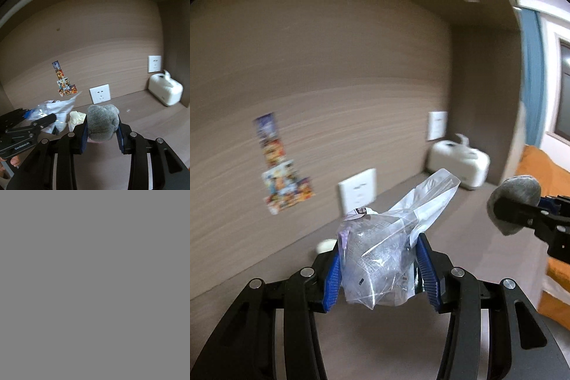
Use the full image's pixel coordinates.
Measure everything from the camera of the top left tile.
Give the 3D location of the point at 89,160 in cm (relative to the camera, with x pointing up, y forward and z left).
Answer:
(-19.5, 21.8, 2.2)

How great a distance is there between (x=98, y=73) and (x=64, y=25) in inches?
9.67

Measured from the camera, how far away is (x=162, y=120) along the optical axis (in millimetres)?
258

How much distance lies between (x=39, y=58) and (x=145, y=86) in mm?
528

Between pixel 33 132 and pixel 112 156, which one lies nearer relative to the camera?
pixel 33 132

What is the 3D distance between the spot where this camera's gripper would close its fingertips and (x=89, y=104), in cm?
31.6

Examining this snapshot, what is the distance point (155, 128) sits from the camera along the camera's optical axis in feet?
0.803

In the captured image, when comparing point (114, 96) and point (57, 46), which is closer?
point (57, 46)

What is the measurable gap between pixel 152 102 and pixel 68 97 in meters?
0.391

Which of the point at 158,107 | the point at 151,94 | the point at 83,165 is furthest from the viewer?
the point at 151,94

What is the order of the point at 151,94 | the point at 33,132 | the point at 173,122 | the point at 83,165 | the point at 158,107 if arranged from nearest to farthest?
the point at 33,132 → the point at 83,165 → the point at 173,122 → the point at 158,107 → the point at 151,94

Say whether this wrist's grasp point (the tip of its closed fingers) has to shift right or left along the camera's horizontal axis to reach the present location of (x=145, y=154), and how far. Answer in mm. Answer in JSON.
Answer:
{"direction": "right", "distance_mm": 24}

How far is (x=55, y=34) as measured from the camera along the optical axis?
0.844 feet

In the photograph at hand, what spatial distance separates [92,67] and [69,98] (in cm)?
17.8

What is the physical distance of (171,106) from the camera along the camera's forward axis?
11.34 inches

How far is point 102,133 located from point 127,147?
40 millimetres

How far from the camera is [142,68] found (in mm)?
369

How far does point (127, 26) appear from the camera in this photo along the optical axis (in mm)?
263

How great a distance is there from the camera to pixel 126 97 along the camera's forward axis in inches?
16.46

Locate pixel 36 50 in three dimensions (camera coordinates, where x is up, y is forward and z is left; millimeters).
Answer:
(179, 276, 241)

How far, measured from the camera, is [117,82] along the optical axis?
1.296ft

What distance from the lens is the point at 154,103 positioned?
336mm

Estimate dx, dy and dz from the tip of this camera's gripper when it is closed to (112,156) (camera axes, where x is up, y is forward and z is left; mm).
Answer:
(-142, 85, -36)

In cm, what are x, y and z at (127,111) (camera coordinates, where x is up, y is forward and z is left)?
(-6.7, 34.8, -13.3)

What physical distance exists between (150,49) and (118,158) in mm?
453

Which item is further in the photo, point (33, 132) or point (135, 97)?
point (135, 97)

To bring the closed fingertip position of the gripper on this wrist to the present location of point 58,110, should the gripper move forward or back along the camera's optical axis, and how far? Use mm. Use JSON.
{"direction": "forward", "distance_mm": 39}
